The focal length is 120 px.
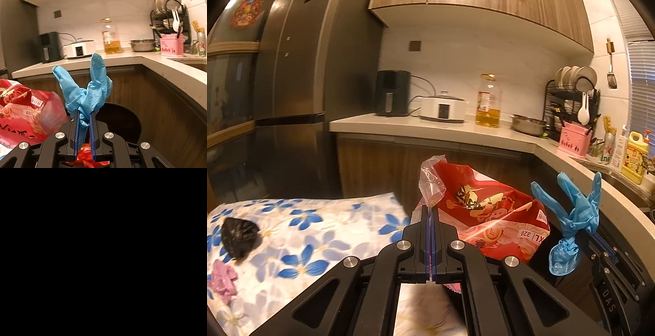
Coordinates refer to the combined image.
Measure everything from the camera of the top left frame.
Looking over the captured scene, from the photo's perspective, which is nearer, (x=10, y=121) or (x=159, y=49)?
(x=10, y=121)

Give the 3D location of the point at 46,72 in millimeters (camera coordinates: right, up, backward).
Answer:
(-388, 80, -742)

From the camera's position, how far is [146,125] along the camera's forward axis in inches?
28.61

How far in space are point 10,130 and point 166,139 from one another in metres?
0.51

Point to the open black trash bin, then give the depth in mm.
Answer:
[124, 116], 304 mm

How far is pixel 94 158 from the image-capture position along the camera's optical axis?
0.07m

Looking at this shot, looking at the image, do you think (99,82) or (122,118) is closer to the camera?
(99,82)

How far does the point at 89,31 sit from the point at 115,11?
1.223 feet

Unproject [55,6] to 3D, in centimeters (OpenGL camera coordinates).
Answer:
(-52.3, 92.4, -107.7)

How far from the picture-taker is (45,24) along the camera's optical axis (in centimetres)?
114.3

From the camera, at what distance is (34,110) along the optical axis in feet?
0.42

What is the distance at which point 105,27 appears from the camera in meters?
0.97

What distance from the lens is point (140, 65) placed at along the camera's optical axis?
723 mm

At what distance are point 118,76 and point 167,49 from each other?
36.0 centimetres

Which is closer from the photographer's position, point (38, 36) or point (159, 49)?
point (38, 36)

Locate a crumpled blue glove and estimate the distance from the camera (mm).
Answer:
(94, 95), 122 mm

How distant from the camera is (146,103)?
2.419ft

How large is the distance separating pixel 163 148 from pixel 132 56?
0.52 meters

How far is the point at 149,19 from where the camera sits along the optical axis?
1107 mm
